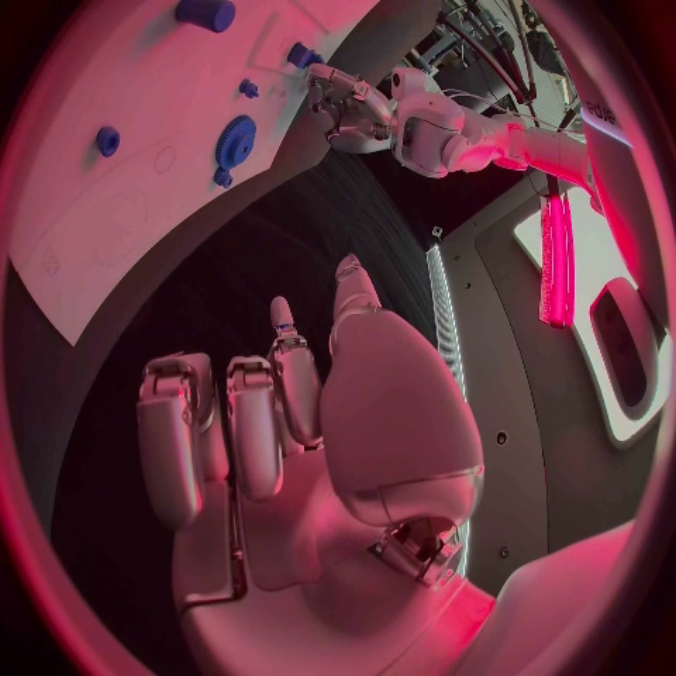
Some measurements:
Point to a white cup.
no white cup in this image
Give a pixel on a gear, and its distance along the optical axis in m.
(x=235, y=141), 0.16 m
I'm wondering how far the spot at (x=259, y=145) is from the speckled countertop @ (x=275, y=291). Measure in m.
not visible
